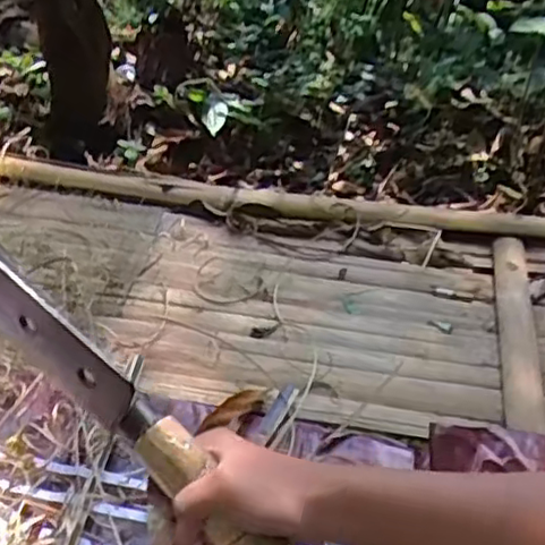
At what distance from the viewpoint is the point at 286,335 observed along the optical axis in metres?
0.830

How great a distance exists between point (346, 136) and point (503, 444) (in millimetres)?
1433

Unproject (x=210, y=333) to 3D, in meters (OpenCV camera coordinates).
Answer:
(-0.070, 0.068, 0.826)

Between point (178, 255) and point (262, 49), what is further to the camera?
point (262, 49)

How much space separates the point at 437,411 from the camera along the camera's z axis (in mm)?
766

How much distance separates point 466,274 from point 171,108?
1.151 meters

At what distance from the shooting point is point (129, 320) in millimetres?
840

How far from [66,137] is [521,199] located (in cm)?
108.3

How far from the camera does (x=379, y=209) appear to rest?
0.956 m

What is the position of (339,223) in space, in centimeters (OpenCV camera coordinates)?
(8.6, -6.3, 95.8)

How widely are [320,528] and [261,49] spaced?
1790 millimetres

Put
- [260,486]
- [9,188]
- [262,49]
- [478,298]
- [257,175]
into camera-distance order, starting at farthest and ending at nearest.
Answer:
1. [262,49]
2. [257,175]
3. [9,188]
4. [478,298]
5. [260,486]

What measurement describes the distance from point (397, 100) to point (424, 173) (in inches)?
12.30

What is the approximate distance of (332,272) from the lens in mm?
915

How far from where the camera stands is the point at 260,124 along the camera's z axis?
1.849 meters

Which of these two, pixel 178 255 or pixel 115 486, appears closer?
pixel 115 486

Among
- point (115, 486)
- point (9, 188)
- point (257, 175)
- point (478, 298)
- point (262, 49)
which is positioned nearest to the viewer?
point (115, 486)

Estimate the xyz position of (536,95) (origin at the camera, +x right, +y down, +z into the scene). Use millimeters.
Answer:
(742, -497, 2120)

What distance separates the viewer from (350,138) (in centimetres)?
202.1

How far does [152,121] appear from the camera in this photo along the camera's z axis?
1.855 m

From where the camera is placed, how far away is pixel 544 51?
218.2 cm

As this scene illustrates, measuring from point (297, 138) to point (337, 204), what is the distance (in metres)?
1.020

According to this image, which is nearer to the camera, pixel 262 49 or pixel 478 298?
pixel 478 298
